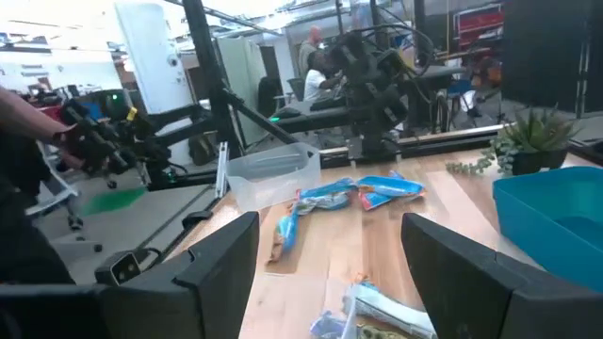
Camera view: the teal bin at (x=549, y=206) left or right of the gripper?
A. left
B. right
B. right

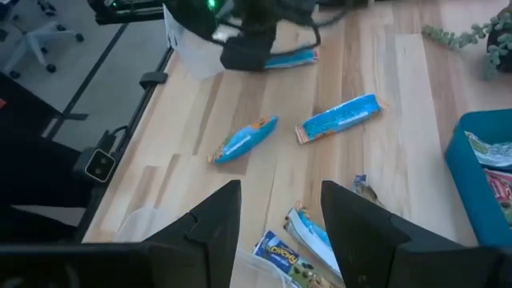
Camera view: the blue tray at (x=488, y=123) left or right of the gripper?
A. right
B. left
A. right

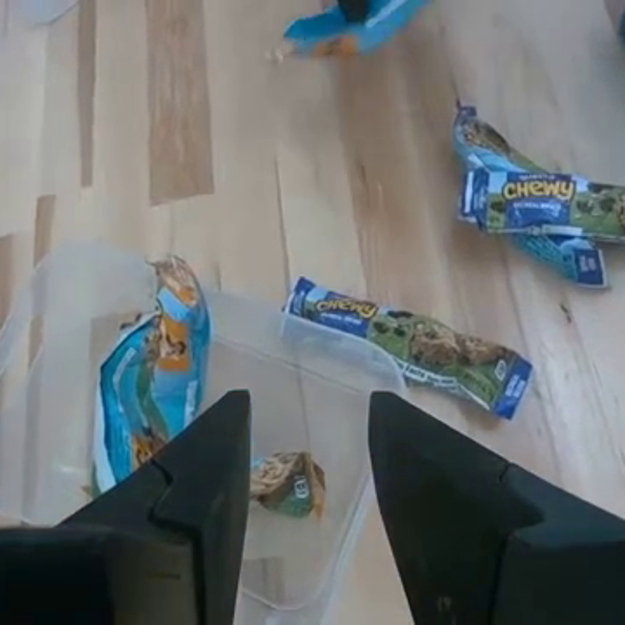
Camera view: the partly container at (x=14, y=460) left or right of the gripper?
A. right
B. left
B. left

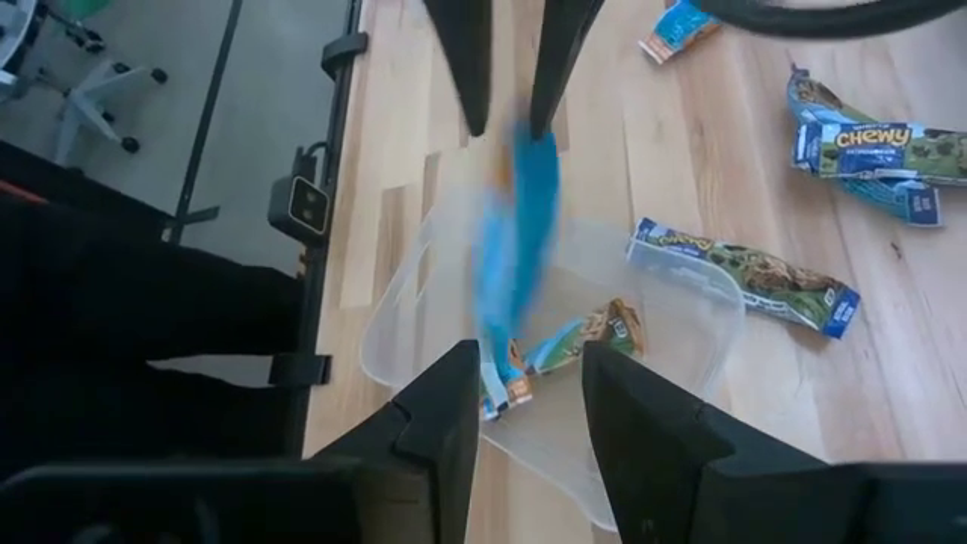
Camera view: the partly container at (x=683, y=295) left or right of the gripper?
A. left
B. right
B. right

